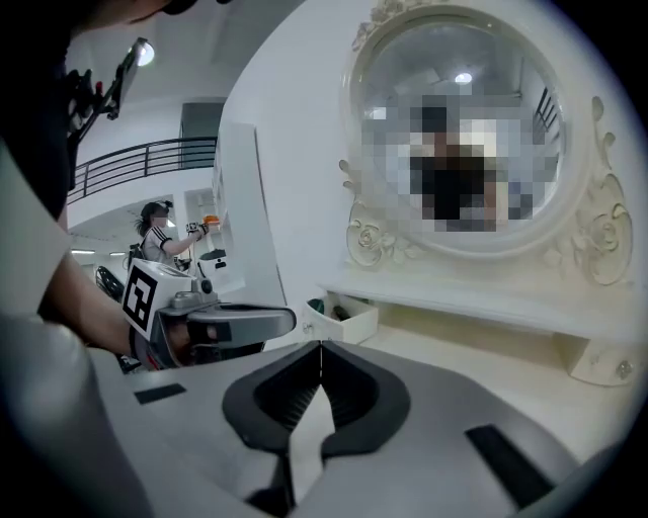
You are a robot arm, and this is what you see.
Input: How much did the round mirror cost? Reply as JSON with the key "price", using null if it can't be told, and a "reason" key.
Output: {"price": null, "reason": "The photo doesn't show what the mirror cost."}
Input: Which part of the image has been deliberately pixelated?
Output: The reflection in the mirror
Input: How far off is the small box at <342, 316> from whoever took this picture?
Output: 14.5 inches or so.
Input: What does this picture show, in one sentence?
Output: A wide-angle view from a gripper shows a white dressing table with an ornate round mirror and a small open drawer, with a person working in the background on the left.
Input: the spot at pixel <390, 330> or the spot at pixel <315, 220> nearer to camera
Output: The spot at pixel <390, 330> is closest.
